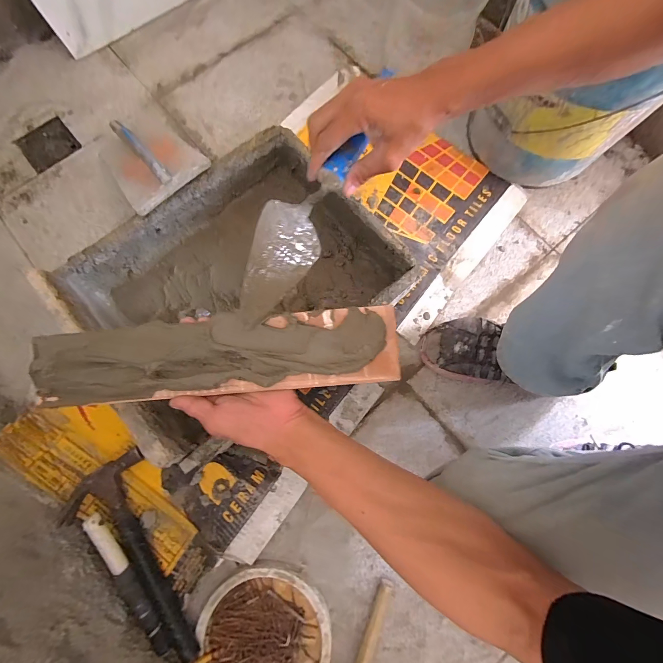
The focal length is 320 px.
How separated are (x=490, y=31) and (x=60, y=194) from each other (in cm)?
101.7

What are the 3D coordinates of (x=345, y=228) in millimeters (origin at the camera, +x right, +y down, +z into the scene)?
(26, -194, 602)

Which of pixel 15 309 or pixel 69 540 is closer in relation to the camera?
pixel 69 540

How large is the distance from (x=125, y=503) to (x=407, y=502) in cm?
48.1

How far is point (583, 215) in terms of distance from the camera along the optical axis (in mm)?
643

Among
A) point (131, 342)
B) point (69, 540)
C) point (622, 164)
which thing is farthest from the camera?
point (622, 164)

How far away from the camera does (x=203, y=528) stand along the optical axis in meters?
0.508

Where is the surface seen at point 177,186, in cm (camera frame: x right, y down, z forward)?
(-24.9, -23.5, 51.7)

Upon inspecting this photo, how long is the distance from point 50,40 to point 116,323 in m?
0.736

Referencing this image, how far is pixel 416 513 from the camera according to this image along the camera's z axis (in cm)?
27.7

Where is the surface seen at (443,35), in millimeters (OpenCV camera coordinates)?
(199, -524, 564)

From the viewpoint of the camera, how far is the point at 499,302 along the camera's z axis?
0.603 metres

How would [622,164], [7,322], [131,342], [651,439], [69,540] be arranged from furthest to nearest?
[622,164]
[7,322]
[651,439]
[69,540]
[131,342]

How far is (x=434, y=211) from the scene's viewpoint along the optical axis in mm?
641

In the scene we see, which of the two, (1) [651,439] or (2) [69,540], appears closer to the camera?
(2) [69,540]

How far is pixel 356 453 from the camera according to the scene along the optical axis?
31.8 centimetres

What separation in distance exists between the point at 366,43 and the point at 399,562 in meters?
0.979

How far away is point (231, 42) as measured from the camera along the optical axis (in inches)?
28.68

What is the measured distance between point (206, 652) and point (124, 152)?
88.1 centimetres

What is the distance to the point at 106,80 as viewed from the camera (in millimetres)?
713

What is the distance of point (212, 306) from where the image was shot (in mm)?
574

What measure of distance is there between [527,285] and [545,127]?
26.2cm

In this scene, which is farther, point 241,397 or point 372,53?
point 372,53
